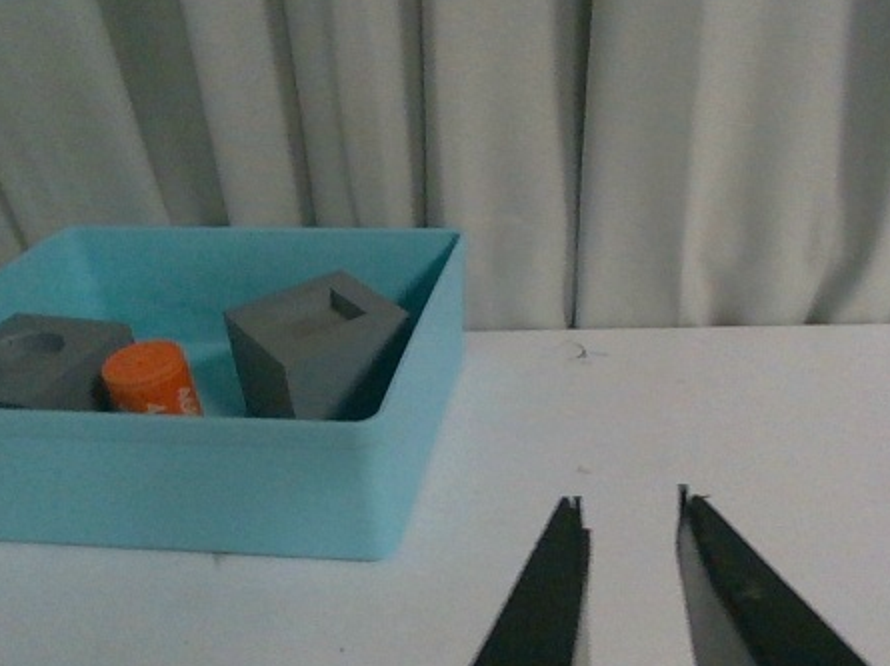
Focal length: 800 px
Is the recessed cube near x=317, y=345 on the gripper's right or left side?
left
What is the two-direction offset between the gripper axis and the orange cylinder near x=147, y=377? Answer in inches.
left 9.2 in, down 7.2 in
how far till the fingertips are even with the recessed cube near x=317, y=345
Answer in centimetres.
33.9 cm
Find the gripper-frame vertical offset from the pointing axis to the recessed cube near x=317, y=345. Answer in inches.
down 7.0 in
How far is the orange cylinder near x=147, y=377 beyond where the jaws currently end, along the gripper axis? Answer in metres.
0.310 m
